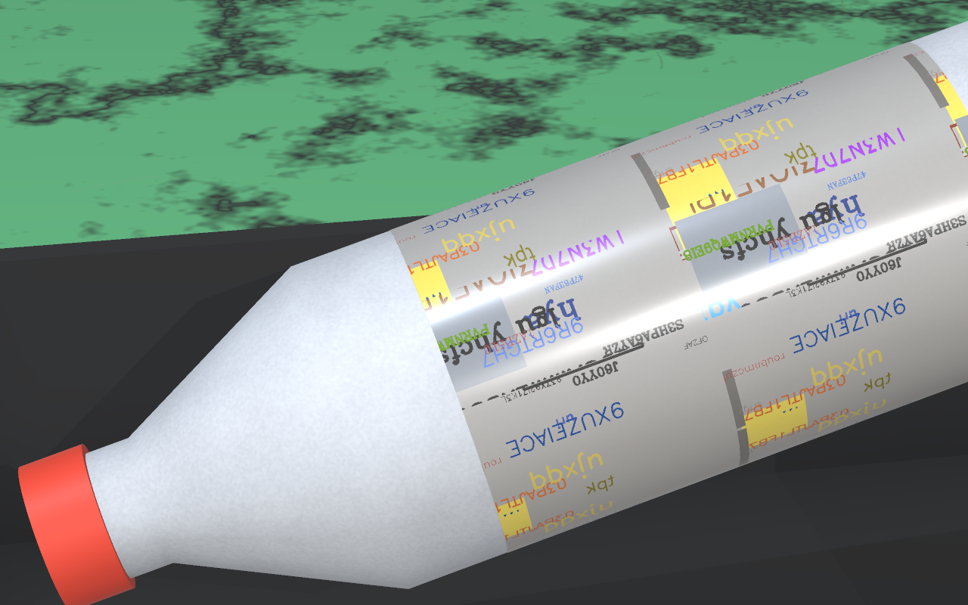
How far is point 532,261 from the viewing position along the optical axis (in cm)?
51.7

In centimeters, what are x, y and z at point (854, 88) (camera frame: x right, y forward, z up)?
(7.1, 53.2, 4.1)

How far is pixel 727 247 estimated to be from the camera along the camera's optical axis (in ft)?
1.690

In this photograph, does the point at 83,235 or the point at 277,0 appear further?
the point at 277,0

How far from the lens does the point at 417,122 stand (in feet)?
3.116

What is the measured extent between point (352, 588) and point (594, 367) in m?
0.141

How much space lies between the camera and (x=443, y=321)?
513 millimetres

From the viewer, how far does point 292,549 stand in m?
0.525

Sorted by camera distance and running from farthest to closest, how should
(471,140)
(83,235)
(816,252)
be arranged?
(471,140) → (83,235) → (816,252)

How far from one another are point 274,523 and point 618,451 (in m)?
0.066

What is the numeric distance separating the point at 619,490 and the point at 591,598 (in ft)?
0.339

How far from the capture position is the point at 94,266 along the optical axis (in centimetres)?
63.4

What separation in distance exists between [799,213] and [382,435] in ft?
0.290

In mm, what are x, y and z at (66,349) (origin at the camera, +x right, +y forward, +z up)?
(-97, 641, -11)

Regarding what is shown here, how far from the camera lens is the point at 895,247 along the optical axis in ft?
1.693

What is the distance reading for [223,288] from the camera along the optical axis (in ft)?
2.105

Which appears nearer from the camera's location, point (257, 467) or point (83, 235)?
point (257, 467)

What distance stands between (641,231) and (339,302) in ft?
0.191

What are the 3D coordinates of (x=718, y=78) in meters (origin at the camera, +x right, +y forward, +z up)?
(0.084, 0.988, 0.080)

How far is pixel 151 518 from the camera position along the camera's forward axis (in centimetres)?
52.8

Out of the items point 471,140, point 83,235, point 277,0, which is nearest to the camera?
point 83,235

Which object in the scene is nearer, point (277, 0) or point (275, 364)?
point (275, 364)

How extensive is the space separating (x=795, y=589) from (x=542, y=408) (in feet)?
0.452
